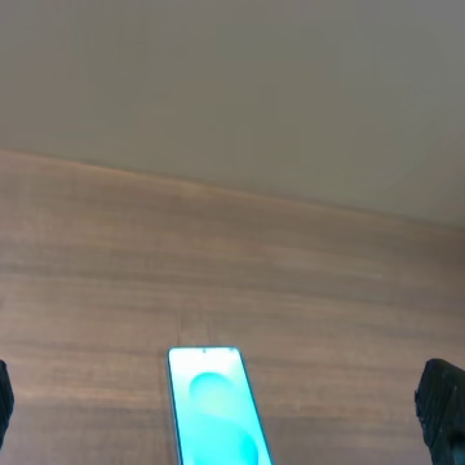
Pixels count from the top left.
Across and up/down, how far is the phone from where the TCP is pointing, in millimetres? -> right by 3, down by 209
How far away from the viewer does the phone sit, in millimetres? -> 319
